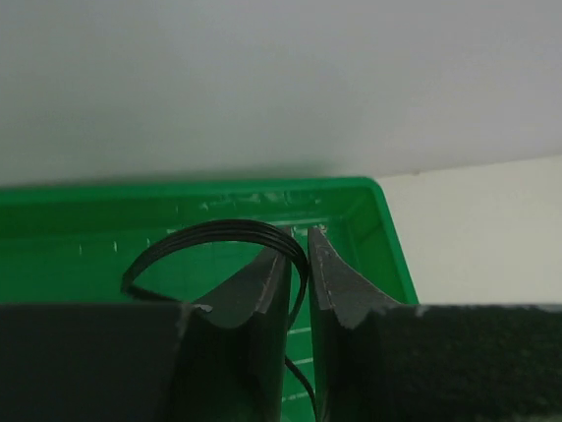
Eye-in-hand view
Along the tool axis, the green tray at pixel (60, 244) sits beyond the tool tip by 9.2 centimetres.
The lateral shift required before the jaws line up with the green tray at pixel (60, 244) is 20.8 centimetres left.
